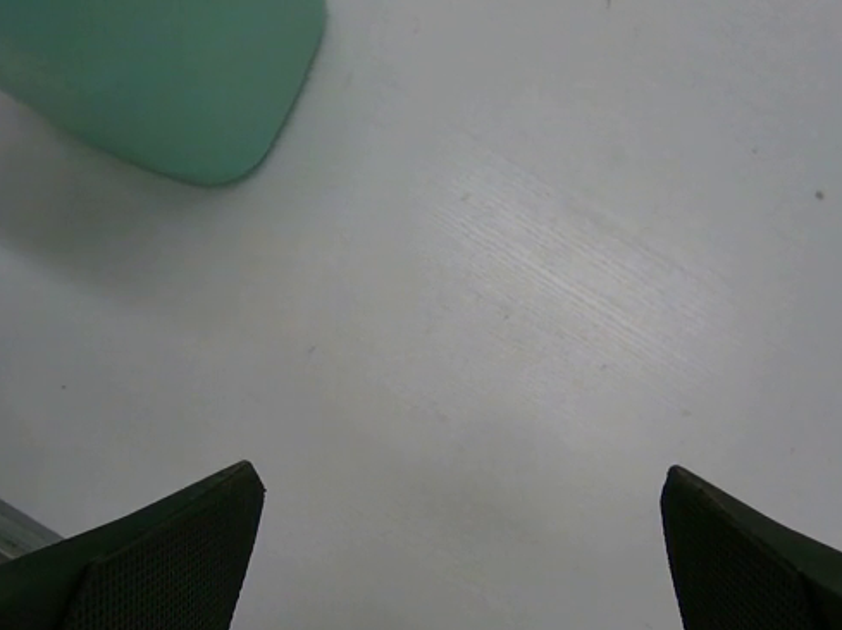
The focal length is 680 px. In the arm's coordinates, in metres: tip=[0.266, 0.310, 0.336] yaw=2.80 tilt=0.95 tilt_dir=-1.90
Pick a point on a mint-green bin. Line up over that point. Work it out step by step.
Mint-green bin: pixel (174, 74)
Spot straight below the gripper: (485, 456)
Error right in the image: about -0.158 m
Error up in the image: about 0.194 m
Image right, in the arm's axes = (cos(yaw), sin(yaw)) = (cos(2.80), sin(2.80)) = (-0.942, 0.335)
Image up, in the arm's axes = (-sin(yaw), cos(yaw)) = (-0.335, -0.942)
Move = error right * image right + error up * image up = -0.158 * (-0.942, 0.335) + 0.194 * (-0.335, -0.942) = (0.084, -0.236) m
Target = tip + move = (0.266, 0.310) + (0.084, -0.236) = (0.350, 0.074) m
Length of the move = sqrt(0.084^2 + (-0.236)^2) = 0.251 m
Lined up to begin with (within 0.02 m)? 0.251 >= 0.02, so no
